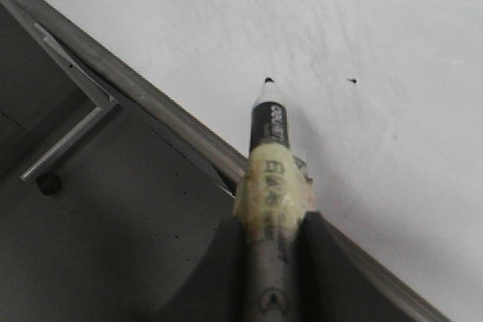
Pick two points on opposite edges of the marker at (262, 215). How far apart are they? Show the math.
Actual size ≈ 1.8 cm
Edges: (235, 215), (304, 215)
Apparent size = 304 - 235 = 69 px
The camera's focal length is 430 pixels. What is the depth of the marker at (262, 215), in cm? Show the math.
Distance = focal length · actual size / apparent size = 430 · 1.8 / 69 = 11.2 cm
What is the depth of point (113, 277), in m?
1.105
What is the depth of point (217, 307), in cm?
7.3
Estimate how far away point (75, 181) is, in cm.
123.8
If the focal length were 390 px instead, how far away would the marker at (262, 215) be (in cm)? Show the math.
Distance = focal length · actual size / apparent size = 390 · 1.8 / 69 = 10.2 cm
